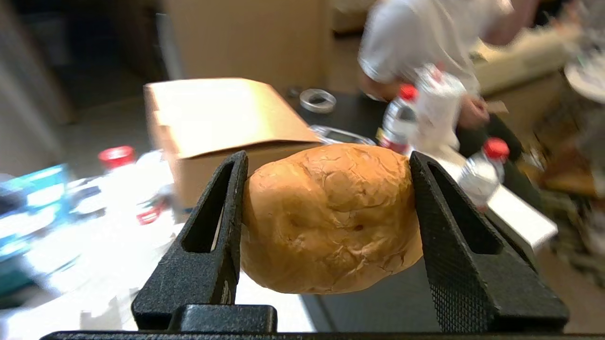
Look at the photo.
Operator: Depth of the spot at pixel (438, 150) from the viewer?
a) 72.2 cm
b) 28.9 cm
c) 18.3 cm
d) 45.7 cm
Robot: a
